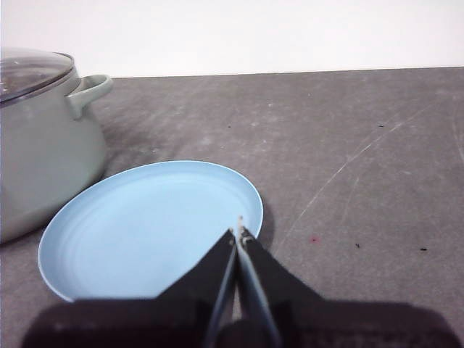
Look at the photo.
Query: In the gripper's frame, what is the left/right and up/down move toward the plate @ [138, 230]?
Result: Left 3.8 in, down 3.8 in
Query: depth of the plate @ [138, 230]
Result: 12.6 in
